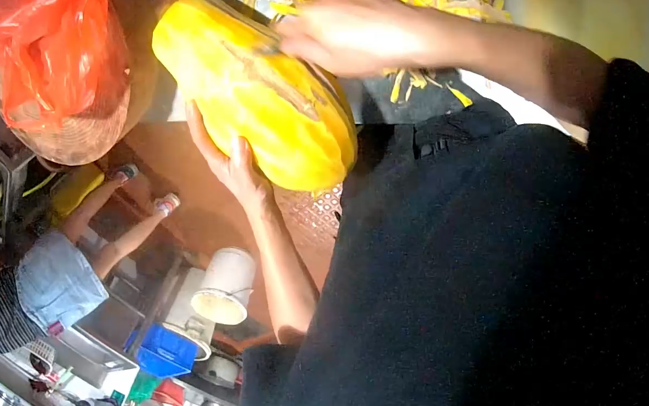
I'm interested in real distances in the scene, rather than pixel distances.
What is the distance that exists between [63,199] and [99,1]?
5.725 ft

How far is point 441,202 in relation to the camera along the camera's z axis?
1.576 feet

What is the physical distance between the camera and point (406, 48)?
0.233m

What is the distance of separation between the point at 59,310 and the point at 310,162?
3.994 feet

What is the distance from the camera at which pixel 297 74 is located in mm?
361

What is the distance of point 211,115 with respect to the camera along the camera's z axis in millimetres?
368

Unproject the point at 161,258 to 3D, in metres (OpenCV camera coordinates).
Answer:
(-0.993, 0.374, 1.913)

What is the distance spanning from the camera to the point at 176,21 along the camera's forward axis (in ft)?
1.106

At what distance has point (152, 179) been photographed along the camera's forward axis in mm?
1737

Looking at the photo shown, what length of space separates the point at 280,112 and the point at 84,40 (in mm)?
253

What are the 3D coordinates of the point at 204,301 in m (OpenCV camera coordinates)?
(-0.713, 0.629, 1.932)

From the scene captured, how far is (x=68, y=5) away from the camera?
244 mm

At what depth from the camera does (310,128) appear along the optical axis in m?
0.379

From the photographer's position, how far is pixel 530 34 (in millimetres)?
225

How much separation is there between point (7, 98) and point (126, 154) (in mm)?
1511

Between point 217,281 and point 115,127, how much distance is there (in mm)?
1465

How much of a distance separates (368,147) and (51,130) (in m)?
0.588

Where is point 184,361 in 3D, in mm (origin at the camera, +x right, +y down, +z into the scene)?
(-740, 931, 1654)
